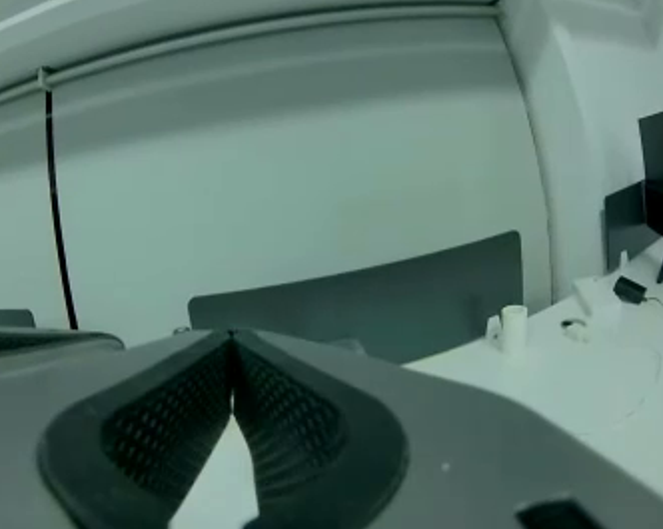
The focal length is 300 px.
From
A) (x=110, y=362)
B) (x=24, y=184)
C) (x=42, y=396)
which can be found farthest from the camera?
(x=24, y=184)

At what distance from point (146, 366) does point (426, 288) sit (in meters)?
0.686

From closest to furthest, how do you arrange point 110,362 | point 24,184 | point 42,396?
point 42,396 → point 110,362 → point 24,184

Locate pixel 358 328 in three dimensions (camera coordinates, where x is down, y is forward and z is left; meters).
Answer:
(0.138, 0.686, -0.060)

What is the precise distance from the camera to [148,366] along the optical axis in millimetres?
74

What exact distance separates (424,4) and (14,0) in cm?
142.8

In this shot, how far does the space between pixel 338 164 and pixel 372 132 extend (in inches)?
5.93

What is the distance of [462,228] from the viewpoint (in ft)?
3.285

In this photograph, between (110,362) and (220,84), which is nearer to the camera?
(110,362)

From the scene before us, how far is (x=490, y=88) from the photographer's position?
3.154 ft

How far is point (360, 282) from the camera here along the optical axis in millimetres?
665

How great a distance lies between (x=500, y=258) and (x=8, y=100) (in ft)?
5.433

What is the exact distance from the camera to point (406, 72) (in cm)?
88.3

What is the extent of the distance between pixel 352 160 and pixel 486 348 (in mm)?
611

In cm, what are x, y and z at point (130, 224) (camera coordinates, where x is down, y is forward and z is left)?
(-9.8, 77.1, 59.6)

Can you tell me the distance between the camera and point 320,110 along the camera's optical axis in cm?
84.0

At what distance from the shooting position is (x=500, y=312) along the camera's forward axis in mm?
780

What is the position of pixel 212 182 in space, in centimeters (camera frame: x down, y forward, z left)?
(-23.2, 80.5, 34.0)

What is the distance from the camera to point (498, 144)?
0.994 metres

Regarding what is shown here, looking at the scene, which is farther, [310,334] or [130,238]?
[130,238]

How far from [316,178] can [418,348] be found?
523 millimetres

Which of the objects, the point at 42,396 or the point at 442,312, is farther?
the point at 442,312

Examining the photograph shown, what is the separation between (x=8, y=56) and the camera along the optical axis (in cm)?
43.0
